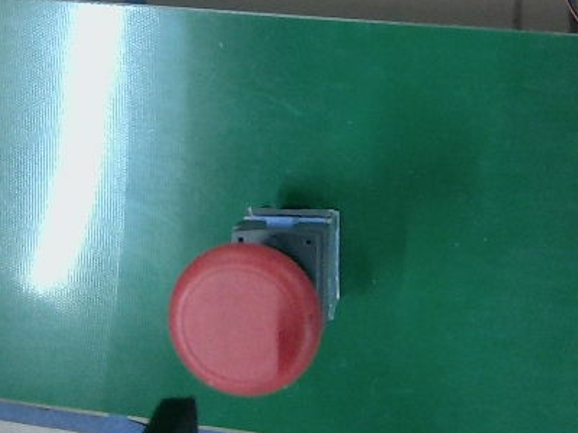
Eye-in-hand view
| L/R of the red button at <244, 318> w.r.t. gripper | left |
